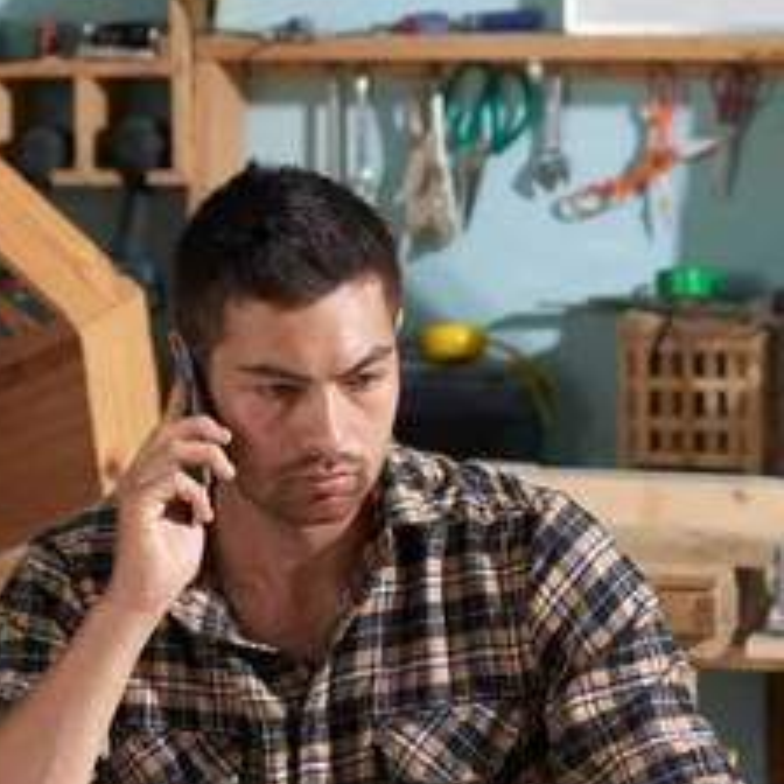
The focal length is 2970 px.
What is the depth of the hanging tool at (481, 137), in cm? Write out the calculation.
Opposite edges: (452, 72), (469, 225)
Actual span across the line of sight ≈ 25.2 cm
Apparent span = √((469 - 452)² + (225 - 72)²) = 154 px
Distance = focal length · actual span / apparent span = 2970 · 25.2 / 154 = 486.0 cm
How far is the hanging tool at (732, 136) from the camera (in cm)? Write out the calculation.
Opposite edges: (731, 67), (731, 194)
Actual span across the line of sight ≈ 20.2 cm
Apparent span = 194 - 67 = 127 px
Distance = focal length · actual span / apparent span = 2970 · 20.2 / 127 = 472.4 cm
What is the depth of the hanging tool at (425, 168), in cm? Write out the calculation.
Opposite edges: (429, 88), (446, 248)
Actual span across the line of sight ≈ 26.0 cm
Apparent span = √((446 - 429)² + (248 - 88)²) = 161 px
Distance = focal length · actual span / apparent span = 2970 · 26.0 / 161 = 479.6 cm
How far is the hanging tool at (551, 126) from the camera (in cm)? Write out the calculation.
Opposite edges: (550, 73), (550, 193)
Actual span across the line of sight ≈ 19.6 cm
Apparent span = 193 - 73 = 120 px
Distance = focal length · actual span / apparent span = 2970 · 19.6 / 120 = 485.1 cm
